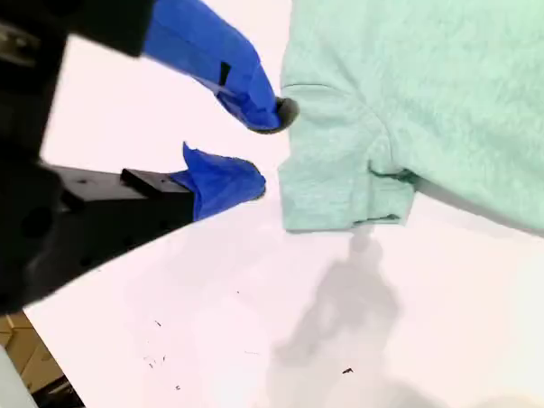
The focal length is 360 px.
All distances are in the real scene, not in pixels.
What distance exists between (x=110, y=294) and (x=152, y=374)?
2.23 inches

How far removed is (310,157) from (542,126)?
0.083 meters

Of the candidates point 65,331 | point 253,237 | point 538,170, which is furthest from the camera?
point 65,331

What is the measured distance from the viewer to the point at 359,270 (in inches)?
5.81

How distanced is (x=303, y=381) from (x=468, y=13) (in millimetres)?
160

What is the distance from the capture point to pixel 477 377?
0.124 m

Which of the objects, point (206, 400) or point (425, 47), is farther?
point (206, 400)

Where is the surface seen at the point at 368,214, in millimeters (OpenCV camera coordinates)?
(39, 4, 145)

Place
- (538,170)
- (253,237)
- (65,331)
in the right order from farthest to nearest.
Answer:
1. (65,331)
2. (253,237)
3. (538,170)

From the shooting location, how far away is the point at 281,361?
0.538ft

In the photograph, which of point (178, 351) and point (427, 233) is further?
point (178, 351)

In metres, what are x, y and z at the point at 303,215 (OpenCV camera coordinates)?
(0.014, 0.005, 0.157)

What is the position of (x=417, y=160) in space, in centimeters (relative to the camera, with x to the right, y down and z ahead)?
(5.5, -1.7, 13.4)

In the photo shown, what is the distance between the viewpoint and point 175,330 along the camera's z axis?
0.197 m

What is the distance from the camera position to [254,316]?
172 millimetres

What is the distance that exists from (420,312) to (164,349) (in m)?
0.140

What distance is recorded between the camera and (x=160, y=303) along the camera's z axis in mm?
204

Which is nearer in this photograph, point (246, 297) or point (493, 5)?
point (493, 5)

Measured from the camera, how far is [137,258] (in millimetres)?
213

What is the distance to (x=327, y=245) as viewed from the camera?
0.155 meters

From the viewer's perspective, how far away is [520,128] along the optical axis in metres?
0.116

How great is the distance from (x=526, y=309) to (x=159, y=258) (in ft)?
0.570
